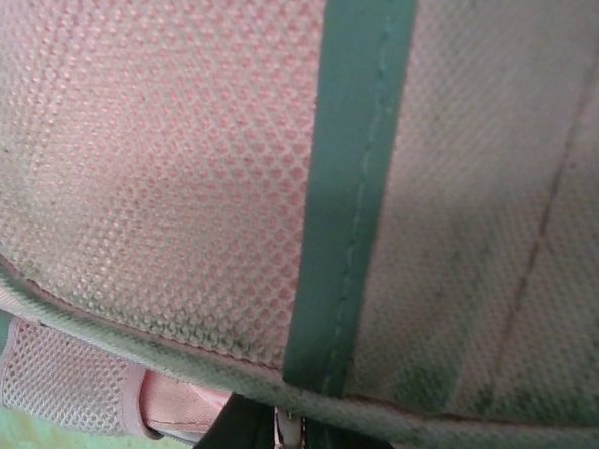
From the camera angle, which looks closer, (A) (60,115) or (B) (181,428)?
(A) (60,115)

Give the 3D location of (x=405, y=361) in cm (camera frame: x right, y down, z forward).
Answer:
(1.9, 2.5, 7.1)

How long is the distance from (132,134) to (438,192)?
54 millimetres

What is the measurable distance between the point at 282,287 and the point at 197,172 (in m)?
0.03

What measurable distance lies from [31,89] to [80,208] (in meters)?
0.02

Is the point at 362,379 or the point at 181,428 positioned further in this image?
the point at 181,428

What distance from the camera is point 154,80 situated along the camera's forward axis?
0.217 ft

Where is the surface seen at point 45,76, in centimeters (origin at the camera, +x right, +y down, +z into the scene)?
(-4.6, -2.7, 7.0)

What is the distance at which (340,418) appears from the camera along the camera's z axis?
67mm

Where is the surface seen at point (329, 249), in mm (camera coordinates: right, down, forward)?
(5, 4, 65)

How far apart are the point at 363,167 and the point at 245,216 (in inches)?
0.84

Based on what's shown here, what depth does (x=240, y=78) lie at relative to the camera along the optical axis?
0.207ft

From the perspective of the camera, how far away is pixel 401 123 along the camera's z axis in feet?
0.20

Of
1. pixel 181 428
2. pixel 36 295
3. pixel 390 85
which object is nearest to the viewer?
pixel 390 85

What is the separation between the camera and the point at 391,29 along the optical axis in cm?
5.7

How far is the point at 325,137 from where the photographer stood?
2.42 inches

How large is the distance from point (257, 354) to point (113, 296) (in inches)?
1.19

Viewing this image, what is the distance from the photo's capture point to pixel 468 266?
2.72 inches

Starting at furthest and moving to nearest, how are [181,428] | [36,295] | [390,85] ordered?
[181,428]
[36,295]
[390,85]

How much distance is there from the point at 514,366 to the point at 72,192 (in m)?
0.09

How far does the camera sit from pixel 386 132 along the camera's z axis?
61mm

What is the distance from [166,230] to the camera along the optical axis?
0.07m

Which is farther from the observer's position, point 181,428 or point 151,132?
point 181,428
